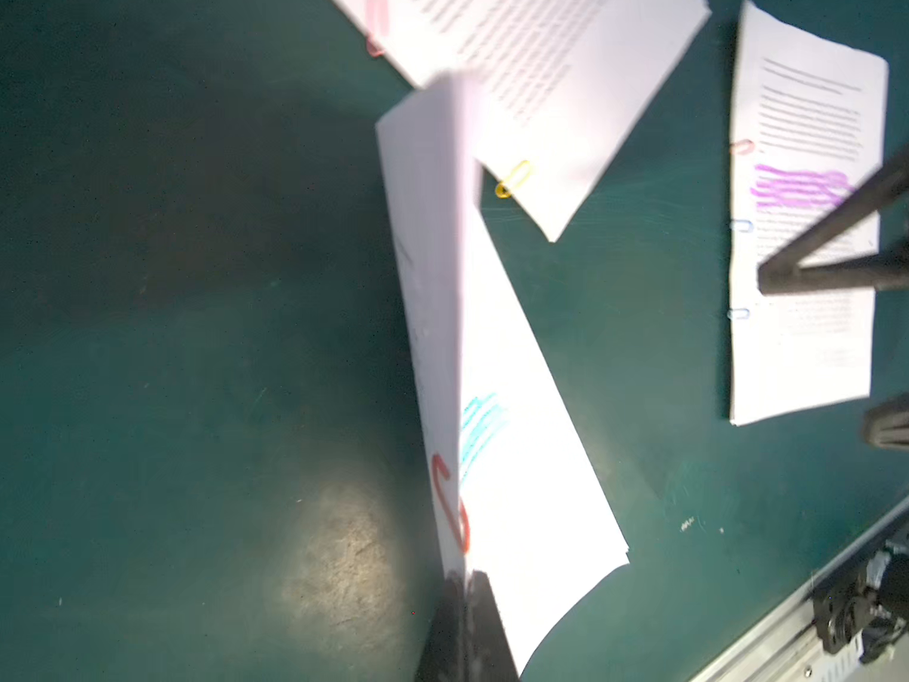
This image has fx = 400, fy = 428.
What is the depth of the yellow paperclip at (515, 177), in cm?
24.7
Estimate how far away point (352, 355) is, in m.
0.213
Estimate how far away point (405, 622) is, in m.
0.237
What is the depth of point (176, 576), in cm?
19.2
